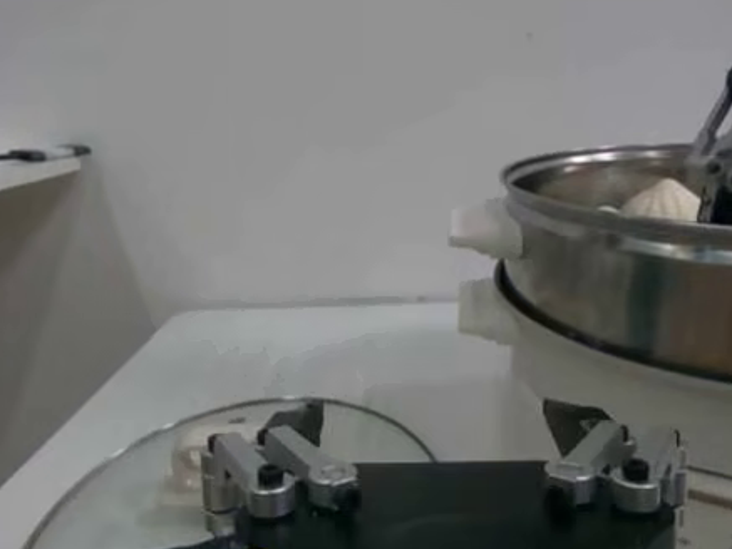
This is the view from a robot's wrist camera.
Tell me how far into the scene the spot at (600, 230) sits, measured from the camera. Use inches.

10.3

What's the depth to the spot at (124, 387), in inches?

22.9

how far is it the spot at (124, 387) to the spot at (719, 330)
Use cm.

54.2

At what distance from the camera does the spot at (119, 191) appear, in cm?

73.4

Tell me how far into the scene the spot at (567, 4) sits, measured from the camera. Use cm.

60.3

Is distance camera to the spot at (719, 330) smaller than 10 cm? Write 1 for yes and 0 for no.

0

